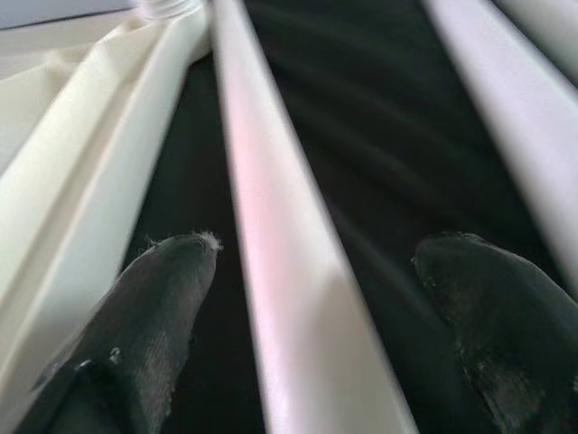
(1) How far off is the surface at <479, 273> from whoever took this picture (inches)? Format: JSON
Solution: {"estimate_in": 3.0}
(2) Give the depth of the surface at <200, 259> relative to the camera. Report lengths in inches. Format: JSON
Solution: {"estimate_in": 3.3}
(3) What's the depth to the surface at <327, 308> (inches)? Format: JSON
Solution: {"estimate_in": 4.3}
